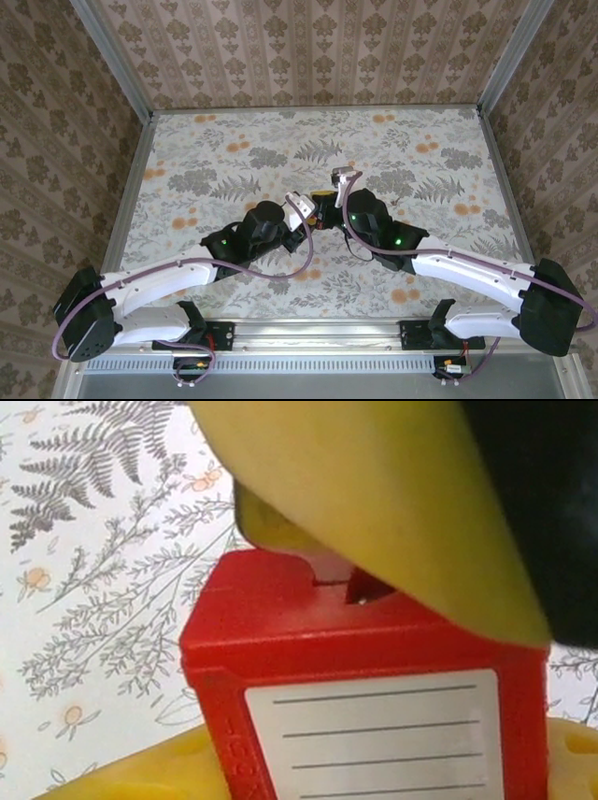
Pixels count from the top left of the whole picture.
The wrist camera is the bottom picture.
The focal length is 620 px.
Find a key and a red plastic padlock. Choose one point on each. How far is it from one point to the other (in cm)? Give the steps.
Key: at (353, 586), depth ≈ 7.0 cm
Red plastic padlock: at (378, 762), depth ≈ 6.9 cm
Gap across the image ≈ 2.0 cm
Depth gap = 7.0 − 6.9 = 0.1 cm
Total distance = √(gap across the image² + depth gap²) = √(2.0² + 0.1²) = 2.0 cm
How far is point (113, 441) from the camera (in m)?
0.401
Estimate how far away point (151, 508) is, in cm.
36.3
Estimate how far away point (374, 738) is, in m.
0.067
